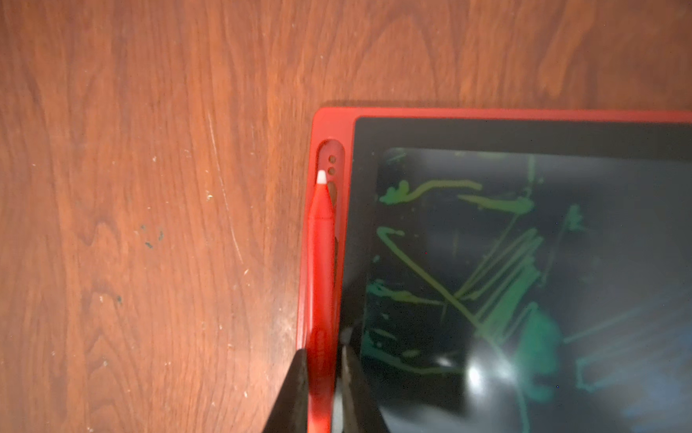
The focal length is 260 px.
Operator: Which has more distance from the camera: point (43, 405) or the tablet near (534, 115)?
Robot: point (43, 405)
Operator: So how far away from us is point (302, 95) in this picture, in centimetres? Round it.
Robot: 9 cm
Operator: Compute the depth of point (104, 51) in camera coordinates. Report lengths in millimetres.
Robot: 104 mm
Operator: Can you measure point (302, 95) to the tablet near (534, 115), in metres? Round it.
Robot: 0.07 m
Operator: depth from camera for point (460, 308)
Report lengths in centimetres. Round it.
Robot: 9 cm
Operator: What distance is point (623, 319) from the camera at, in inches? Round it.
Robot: 3 in
